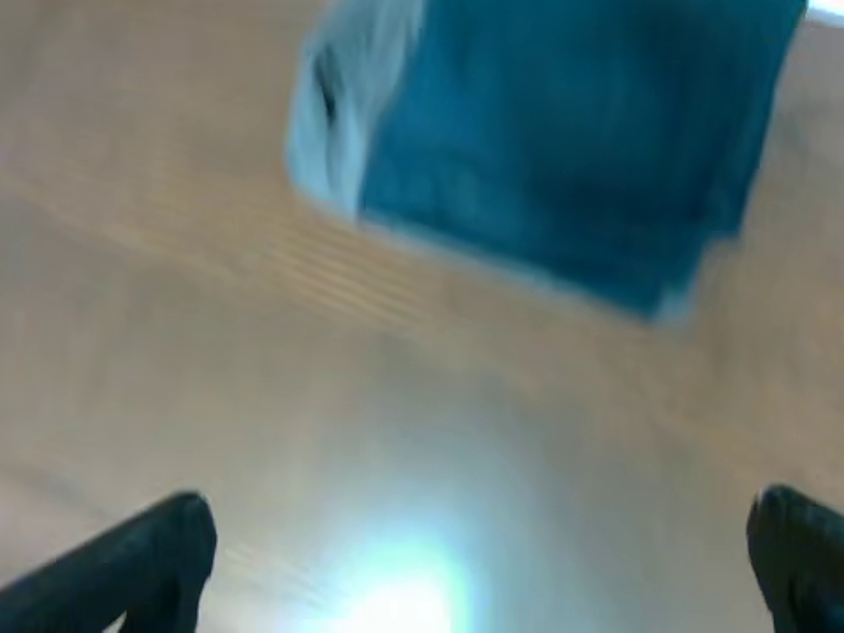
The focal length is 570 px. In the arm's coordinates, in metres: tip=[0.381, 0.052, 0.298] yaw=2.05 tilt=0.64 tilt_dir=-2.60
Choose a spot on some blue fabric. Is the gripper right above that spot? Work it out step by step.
Blue fabric: at (567, 150)
Spot straight below the gripper: (499, 444)
Error right in the picture ≈ 0.044 m
Error up in the picture ≈ 0.186 m
Picture right, in the arm's axes = (cos(yaw), sin(yaw)) = (cos(2.05), sin(2.05)) = (-0.461, 0.887)
Picture up, in the arm's axes = (-sin(yaw), cos(yaw)) = (-0.887, -0.461)
Move = error right × picture right + error up × picture up = 0.044 × (-0.461, 0.887) + 0.186 × (-0.887, -0.461) = (-0.185, -0.047) m
New position = tip + move = (0.381, 0.052) + (-0.185, -0.047) = (0.196, 0.005) m
Distance to move = √((-0.185)² + (-0.047)²) = 0.191 m
Lined up (within 0.02 m)? 0.191 ≥ 0.02, so no
